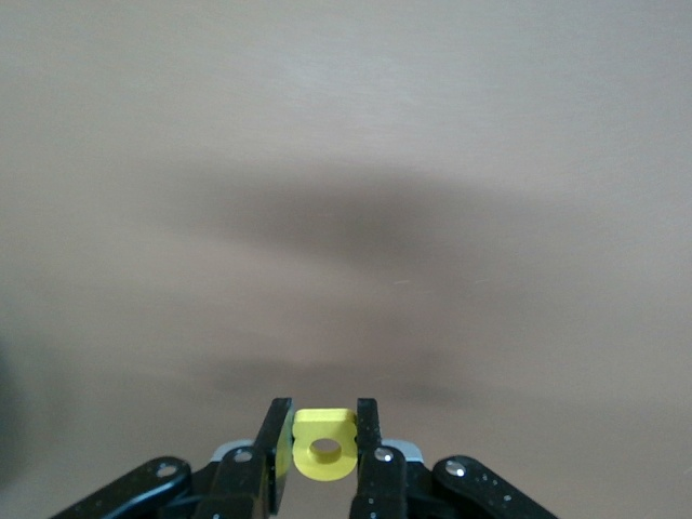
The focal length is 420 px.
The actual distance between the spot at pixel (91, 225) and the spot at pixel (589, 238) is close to 8.9 inches.
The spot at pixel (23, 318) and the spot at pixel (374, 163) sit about 7.3 inches from each other.
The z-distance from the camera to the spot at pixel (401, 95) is 6.8 inches.
